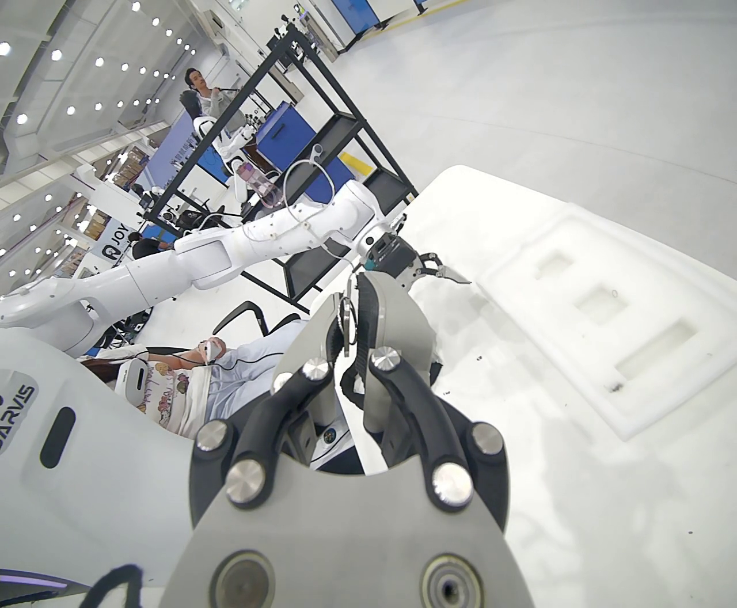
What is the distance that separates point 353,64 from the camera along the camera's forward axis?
199.87 inches

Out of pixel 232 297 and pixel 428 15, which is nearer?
pixel 232 297

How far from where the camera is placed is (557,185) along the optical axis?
1266 millimetres

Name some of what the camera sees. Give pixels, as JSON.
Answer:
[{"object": "small flat metal key", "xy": [344, 322]}]

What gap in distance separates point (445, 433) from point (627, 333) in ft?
1.363

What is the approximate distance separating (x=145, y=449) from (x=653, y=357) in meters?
0.669

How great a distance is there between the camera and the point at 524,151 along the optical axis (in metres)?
1.499

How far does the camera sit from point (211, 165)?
11.889 ft

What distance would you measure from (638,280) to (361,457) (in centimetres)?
52.2

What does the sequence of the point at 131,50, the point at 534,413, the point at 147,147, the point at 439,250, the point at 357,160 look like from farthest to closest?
the point at 147,147 → the point at 131,50 → the point at 357,160 → the point at 439,250 → the point at 534,413

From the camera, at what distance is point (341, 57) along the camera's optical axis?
5653 millimetres

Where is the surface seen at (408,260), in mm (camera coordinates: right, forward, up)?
(80, 448, 54)

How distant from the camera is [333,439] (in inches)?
33.94

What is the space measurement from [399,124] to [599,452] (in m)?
3.039

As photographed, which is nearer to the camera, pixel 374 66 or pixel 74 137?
pixel 374 66

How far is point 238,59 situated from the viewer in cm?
545.0

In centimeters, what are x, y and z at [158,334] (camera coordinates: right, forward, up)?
(-306.6, 413.3, -62.0)

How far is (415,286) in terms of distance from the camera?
24.97 inches
